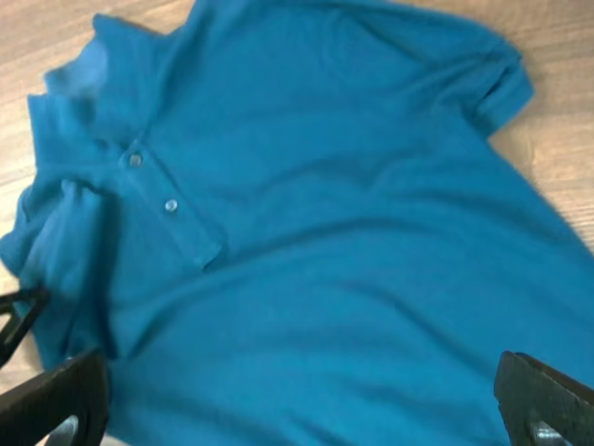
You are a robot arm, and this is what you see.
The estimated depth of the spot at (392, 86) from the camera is 13.0 inches.
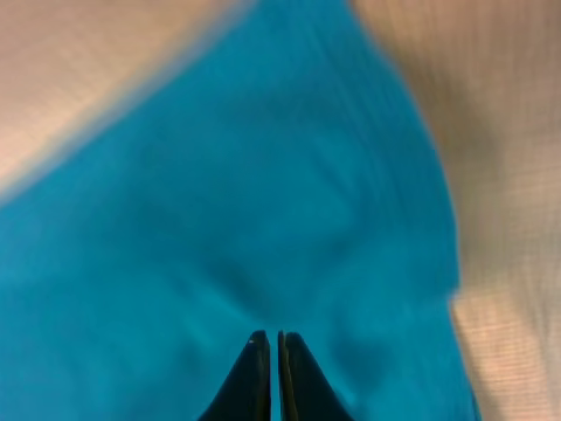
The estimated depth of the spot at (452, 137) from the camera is 6.1 inches.
